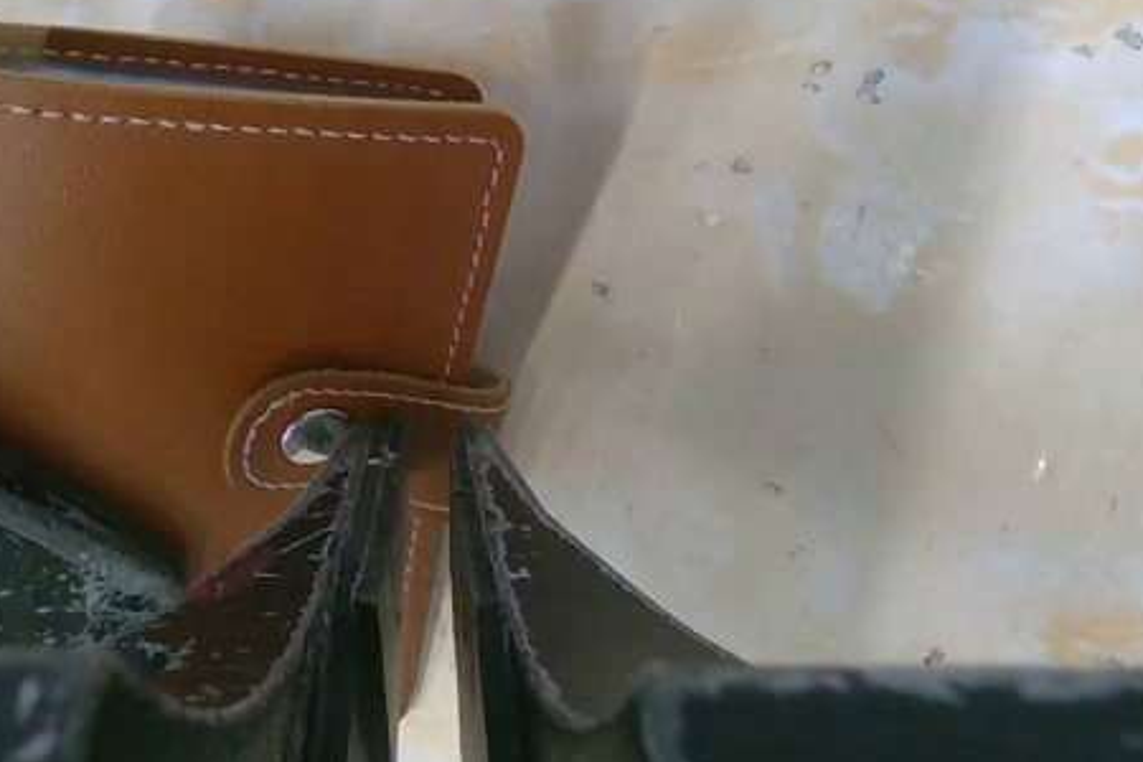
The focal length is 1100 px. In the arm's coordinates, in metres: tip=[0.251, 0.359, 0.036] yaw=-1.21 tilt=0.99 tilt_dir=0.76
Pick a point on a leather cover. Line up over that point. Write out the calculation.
Leather cover: pixel (184, 242)
Going straight down, the gripper lands at: (420, 445)
Gap right in the image ~ -0.013 m
Gap up in the image ~ 0.026 m
Image right, in the arm's axes = (cos(yaw), sin(yaw)) = (cos(-1.21), sin(-1.21)) = (0.353, -0.936)
Image up, in the arm's axes = (-sin(yaw), cos(yaw)) = (0.936, 0.353)
Move = gap right * image right + gap up * image up = -0.013 * (0.353, -0.936) + 0.026 * (0.936, 0.353) = (0.020, 0.021) m
Target = tip + move = (0.251, 0.359) + (0.020, 0.021) = (0.271, 0.380) m
Distance to move = sqrt(0.020**2 + 0.021**2) = 0.029 m
Lined up before the move (within 0.02 m)? 0.029 >= 0.02, so no
